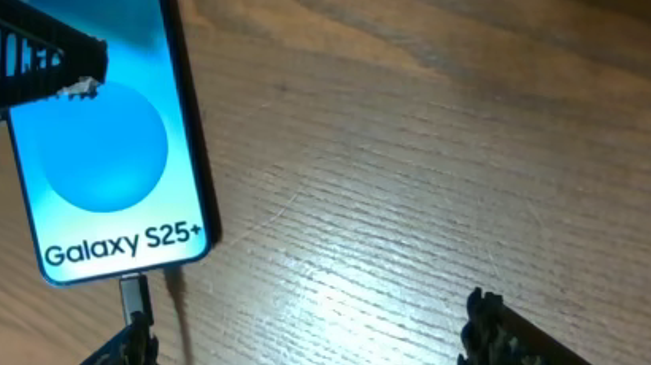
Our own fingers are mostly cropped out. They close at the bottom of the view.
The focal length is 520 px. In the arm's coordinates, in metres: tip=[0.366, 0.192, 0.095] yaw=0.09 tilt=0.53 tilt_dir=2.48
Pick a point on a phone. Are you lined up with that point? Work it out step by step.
Phone: at (111, 156)
Spot straight below the gripper: (406, 245)
Gap right in the image ≈ -0.124 m
Gap up in the image ≈ 0.030 m
Image right, in the arm's axes = (cos(yaw), sin(yaw)) = (cos(0.09), sin(0.09)) = (0.996, 0.090)
Image up, in the arm's axes = (-sin(yaw), cos(yaw)) = (-0.090, 0.996)
Move = gap right × image right + gap up × image up = -0.124 × (0.996, 0.090) + 0.030 × (-0.090, 0.996) = (-0.126, 0.019) m
New position = tip + move = (0.366, 0.192) + (-0.126, 0.019) = (0.240, 0.211) m
Distance to move = √((-0.126)² + 0.019²) = 0.127 m
Lined up (within 0.02 m)? 0.127 ≥ 0.02, so no
